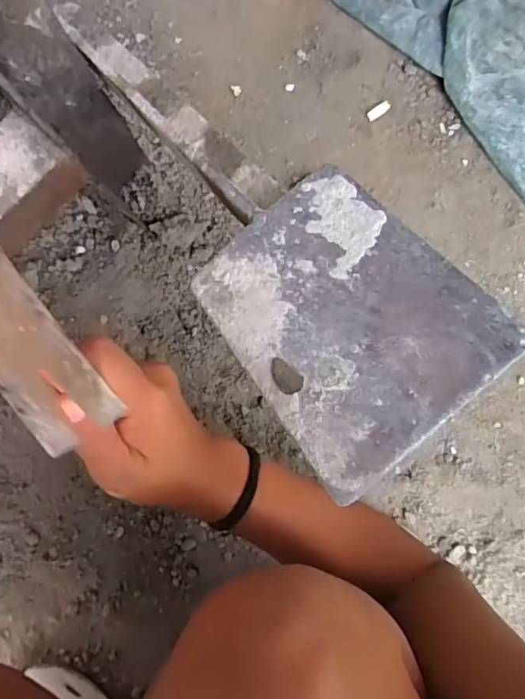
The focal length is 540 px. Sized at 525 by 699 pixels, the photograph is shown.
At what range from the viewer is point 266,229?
0.992 ft

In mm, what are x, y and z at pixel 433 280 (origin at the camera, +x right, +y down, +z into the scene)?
(93, -37, 284)

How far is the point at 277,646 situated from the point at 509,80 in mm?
633

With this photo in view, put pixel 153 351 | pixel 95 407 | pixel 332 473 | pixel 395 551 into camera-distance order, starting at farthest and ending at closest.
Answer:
pixel 153 351 → pixel 395 551 → pixel 332 473 → pixel 95 407

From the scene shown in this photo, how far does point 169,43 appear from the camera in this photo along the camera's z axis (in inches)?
25.73

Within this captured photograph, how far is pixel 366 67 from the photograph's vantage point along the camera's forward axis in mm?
636

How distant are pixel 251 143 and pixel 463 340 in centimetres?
44.6

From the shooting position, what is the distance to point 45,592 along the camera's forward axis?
0.61m

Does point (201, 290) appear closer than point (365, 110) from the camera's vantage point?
Yes

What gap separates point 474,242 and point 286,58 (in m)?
0.32

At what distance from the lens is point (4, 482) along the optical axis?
61.1 cm

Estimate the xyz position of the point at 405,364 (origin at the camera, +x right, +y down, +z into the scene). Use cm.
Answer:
(7.6, 0.8, 28.2)

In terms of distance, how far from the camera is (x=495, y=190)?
619mm

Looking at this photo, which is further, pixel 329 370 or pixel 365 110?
pixel 365 110

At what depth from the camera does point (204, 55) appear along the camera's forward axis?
652 mm

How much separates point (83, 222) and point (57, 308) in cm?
10.2

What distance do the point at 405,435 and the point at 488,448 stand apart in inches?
14.61

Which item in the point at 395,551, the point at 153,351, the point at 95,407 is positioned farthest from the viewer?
the point at 153,351

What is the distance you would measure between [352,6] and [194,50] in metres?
0.20

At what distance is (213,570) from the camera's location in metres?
0.60

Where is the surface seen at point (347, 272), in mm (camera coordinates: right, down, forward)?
(47, -43, 293)

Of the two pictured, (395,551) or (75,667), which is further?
(75,667)

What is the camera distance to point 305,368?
290mm
